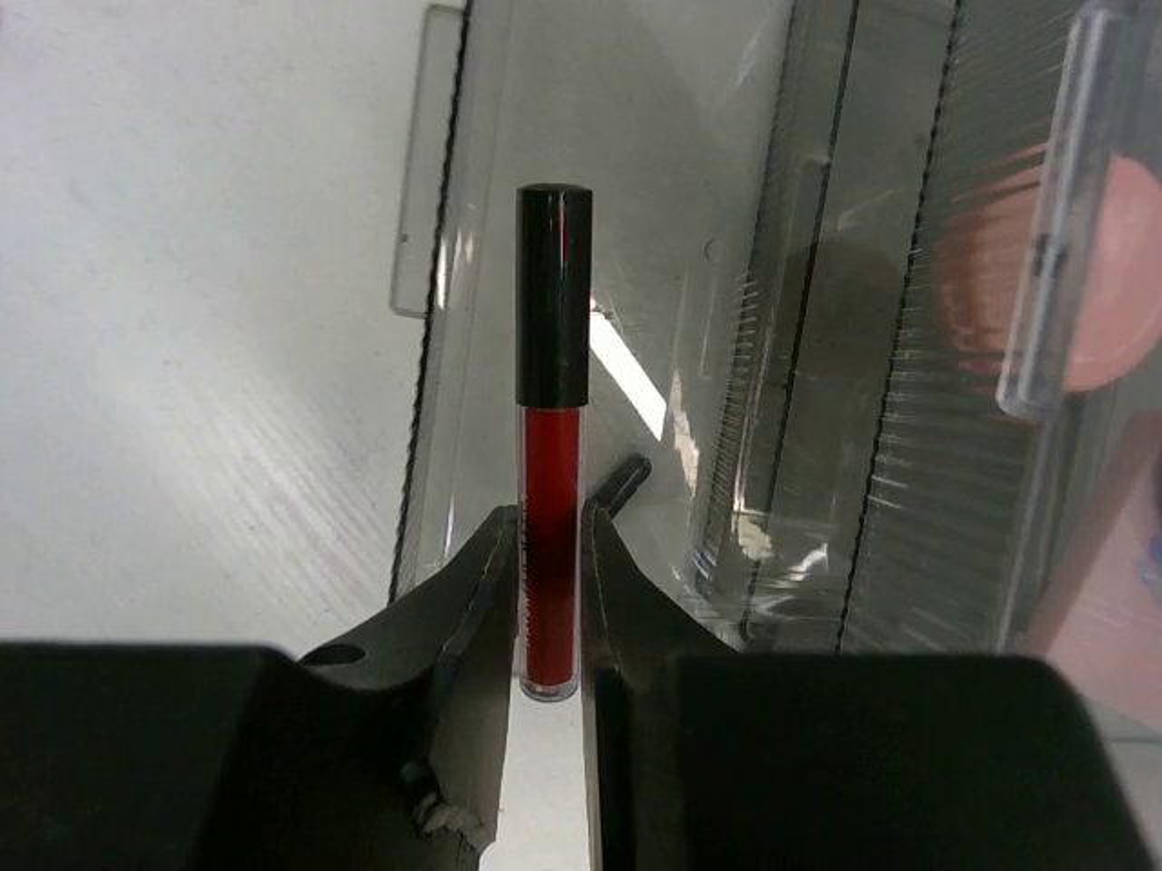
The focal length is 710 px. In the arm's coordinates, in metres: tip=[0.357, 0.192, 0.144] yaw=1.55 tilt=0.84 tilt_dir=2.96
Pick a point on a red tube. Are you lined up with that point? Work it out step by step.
Red tube: at (551, 454)
Spot straight below the gripper: (551, 525)
Offset right in the image: about -0.002 m
Offset up in the image: about 0.016 m
Image right, in the arm's axes = (cos(yaw), sin(yaw)) = (cos(1.55), sin(1.55)) = (0.021, 1.000)
Image up, in the arm's axes = (-sin(yaw), cos(yaw)) = (-1.000, 0.021)
Move = offset right * image right + offset up * image up = -0.002 * (0.021, 1.000) + 0.016 * (-1.000, 0.021) = (-0.016, -0.002) m
Goal = tip + move = (0.357, 0.192) + (-0.016, -0.002) = (0.341, 0.190) m
Distance to move = sqrt((-0.016)^2 + (-0.002)^2) = 0.016 m
Lined up (within 0.02 m)? 0.016 < 0.02, so yes
